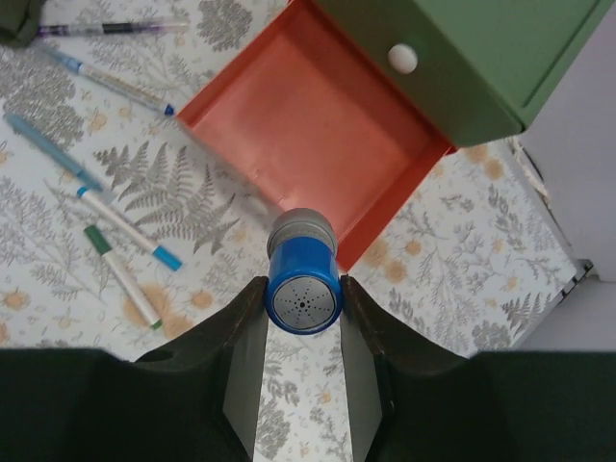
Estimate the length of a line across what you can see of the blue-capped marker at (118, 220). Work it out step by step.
Real span ~ 12.2 cm
Edge pixels: (79, 189), (178, 268)
Span in the image = sqrt((178 - 79)**2 + (268 - 189)**2) = 127 px
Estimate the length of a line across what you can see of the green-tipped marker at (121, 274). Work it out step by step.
Real span ~ 12.3 cm
Edge pixels: (89, 226), (159, 328)
Span in the image = sqrt((159 - 89)**2 + (328 - 226)**2) = 124 px
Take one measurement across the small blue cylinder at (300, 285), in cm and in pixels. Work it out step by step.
Real span ~ 2.4 cm
Edge pixels: (268, 285), (340, 285)
Span in the image = 340 - 268 = 72 px
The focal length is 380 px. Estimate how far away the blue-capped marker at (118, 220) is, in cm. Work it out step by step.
Depth = focal length * real span / span in the image = 380 * 12.2 / 127 = 36.5 cm
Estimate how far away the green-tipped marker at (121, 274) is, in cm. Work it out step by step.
Depth = focal length * real span / span in the image = 380 * 12.3 / 124 = 37.7 cm
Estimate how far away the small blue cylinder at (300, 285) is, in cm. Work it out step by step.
Depth = focal length * real span / span in the image = 380 * 2.4 / 72 = 12.7 cm
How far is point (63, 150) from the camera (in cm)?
36.9
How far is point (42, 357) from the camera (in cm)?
3.3
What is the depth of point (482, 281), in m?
0.513
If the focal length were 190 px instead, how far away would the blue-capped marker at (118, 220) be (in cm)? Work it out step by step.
Depth = focal length * real span / span in the image = 190 * 12.2 / 127 = 18.3 cm
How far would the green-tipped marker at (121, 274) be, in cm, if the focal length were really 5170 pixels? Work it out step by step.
Depth = focal length * real span / span in the image = 5170 * 12.3 / 124 = 512.8 cm
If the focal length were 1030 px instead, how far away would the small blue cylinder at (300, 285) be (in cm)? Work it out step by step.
Depth = focal length * real span / span in the image = 1030 * 2.4 / 72 = 34.3 cm
